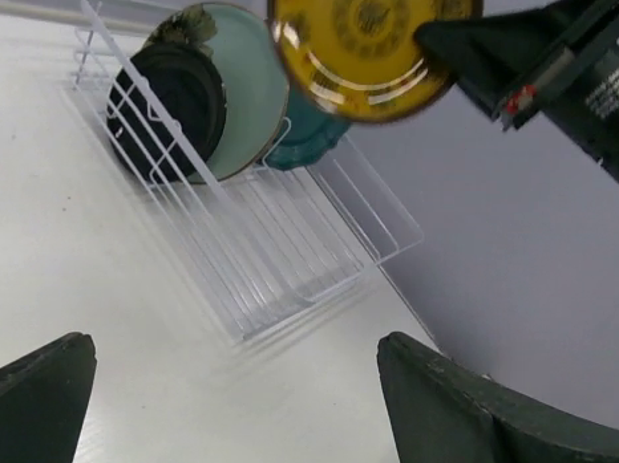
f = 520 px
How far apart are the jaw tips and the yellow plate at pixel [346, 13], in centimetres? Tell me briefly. Measured at the fingertips, my distance to the yellow plate at pixel [346, 13] is 31.0 centimetres.
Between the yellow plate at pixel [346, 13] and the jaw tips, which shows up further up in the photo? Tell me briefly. The yellow plate at pixel [346, 13] is further up in the photo.
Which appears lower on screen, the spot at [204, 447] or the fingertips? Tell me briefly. In the photo, the spot at [204, 447] appears lower than the fingertips.
